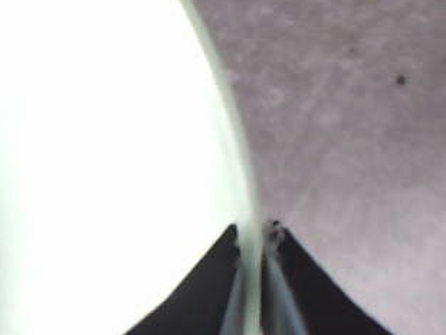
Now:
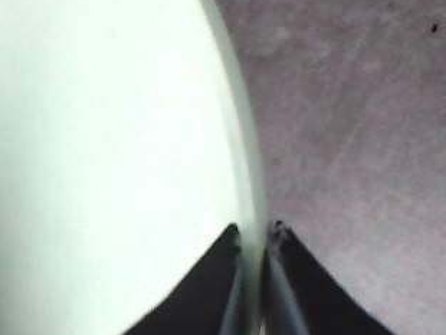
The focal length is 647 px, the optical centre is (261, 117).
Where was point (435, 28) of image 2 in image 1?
[401, 80]
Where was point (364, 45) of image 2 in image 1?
[322, 94]
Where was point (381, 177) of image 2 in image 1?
[338, 242]
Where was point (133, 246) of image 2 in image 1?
out of view
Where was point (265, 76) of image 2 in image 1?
hidden
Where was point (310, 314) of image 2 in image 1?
on the gripper
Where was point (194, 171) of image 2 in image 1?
out of view
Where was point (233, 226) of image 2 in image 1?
on the gripper
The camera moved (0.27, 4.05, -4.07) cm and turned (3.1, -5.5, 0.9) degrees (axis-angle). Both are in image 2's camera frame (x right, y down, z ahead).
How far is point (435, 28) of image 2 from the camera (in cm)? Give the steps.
Match in image 1: (401, 80)
Lens distortion: small
Without the rotation = (401, 80) rotated by (-3.1, 5.5, -0.9) degrees = (467, 112)
Parallax in y = 112 - 28 = 84 px
Pixels from centre = 112 - 117 = -5 px
Depth = (focal length * move down - pixels from centre * move ahead) / parallax = (647 * 4.05 - (-5) * (-4.07)) / 84 = (2620.35 - 20.35) / 84 = 2600 / 84 = 31.0 cm
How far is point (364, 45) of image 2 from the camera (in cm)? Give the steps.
Match in image 1: (322, 94)
Lens distortion: small
Without the rotation = (322, 94) rotated by (-3.1, 5.5, -0.9) degrees = (385, 128)
Parallax in y = 128 - 45 = 83 px
Pixels from centre = 128 - 117 = 11 px
Depth = (focal length * move down - pixels from centre * move ahead) / parallax = (647 * 4.05 - 11 * (-4.07)) / 83 = (2620.35 - (-44.77)) / 83 = 2665.12 / 83 = 32.1 cm
